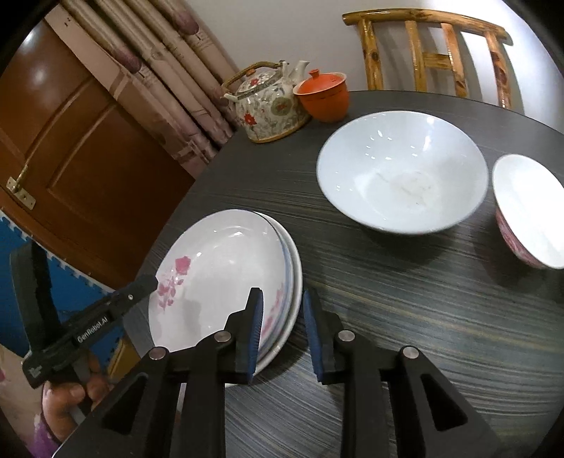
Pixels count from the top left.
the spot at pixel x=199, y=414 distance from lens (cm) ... 3.9
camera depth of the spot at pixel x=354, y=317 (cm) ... 16.0
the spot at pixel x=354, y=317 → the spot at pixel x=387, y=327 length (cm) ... 2.9
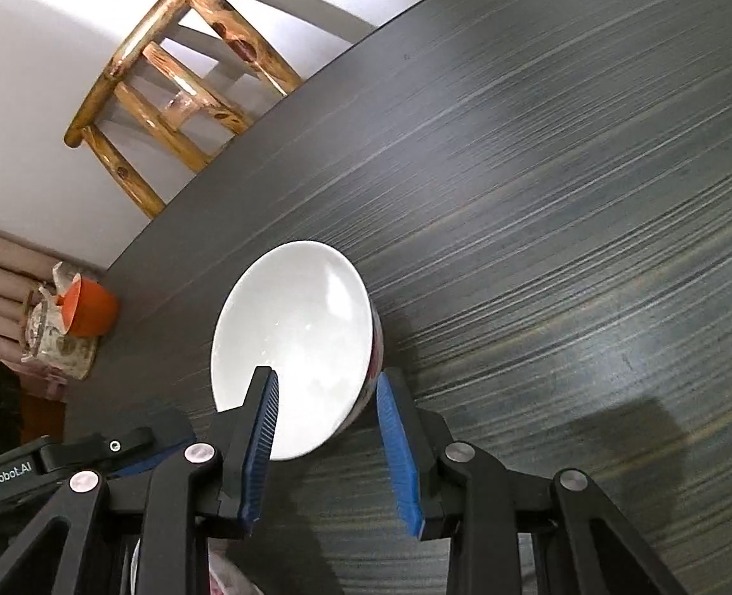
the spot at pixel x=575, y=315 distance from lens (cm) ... 15.9
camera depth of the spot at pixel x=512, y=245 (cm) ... 18.6
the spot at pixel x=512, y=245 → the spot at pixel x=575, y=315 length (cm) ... 4.8
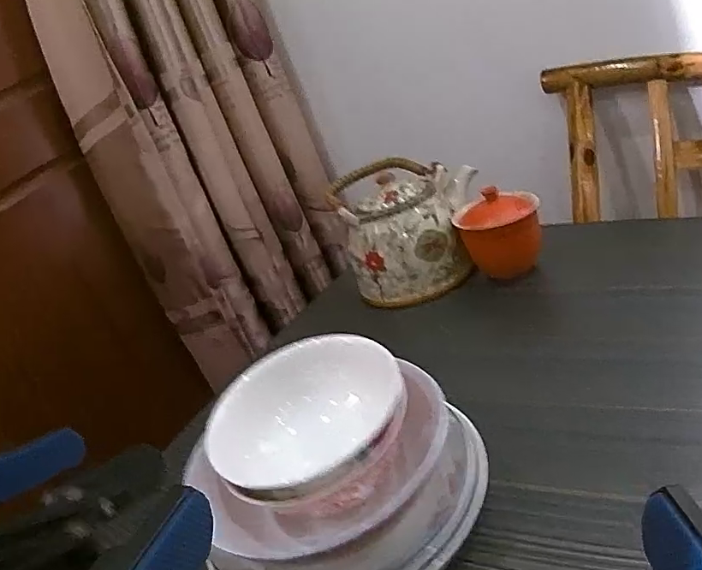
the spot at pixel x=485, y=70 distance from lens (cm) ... 74.8
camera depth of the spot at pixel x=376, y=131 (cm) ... 93.6
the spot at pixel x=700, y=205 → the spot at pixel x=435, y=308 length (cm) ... 42.5
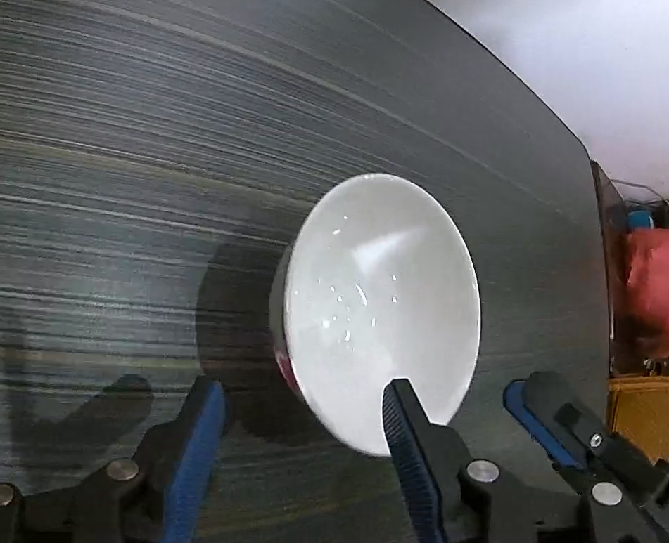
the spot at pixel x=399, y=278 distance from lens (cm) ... 20.2
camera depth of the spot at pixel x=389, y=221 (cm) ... 19.0
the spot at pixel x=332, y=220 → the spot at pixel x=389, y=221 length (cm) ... 3.0
